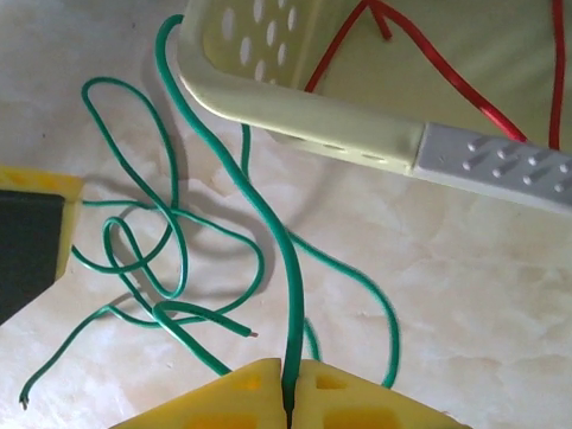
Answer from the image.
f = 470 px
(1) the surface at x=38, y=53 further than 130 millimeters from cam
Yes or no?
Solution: yes
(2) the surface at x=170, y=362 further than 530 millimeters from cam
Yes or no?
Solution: no
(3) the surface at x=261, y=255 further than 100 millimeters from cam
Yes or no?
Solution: yes
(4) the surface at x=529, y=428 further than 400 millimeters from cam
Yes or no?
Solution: no
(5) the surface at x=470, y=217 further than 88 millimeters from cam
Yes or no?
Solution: yes
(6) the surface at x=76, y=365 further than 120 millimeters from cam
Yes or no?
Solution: yes
